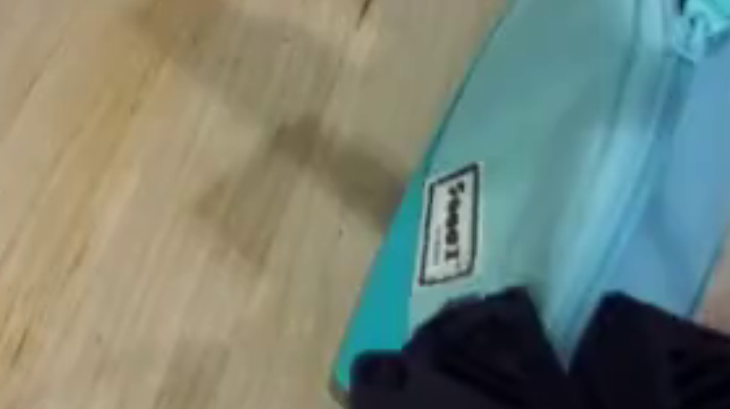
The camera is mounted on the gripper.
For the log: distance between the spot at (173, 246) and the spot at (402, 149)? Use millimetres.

roughly 82 mm

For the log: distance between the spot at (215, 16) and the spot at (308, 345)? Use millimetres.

roughly 129 mm

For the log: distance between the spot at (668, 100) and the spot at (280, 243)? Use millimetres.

roughly 123 mm

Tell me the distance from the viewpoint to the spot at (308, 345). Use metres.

Approximately 0.268 m.

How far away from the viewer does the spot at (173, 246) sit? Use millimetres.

279 mm or so.

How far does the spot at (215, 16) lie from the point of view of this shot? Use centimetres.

33.2 cm, roughly.

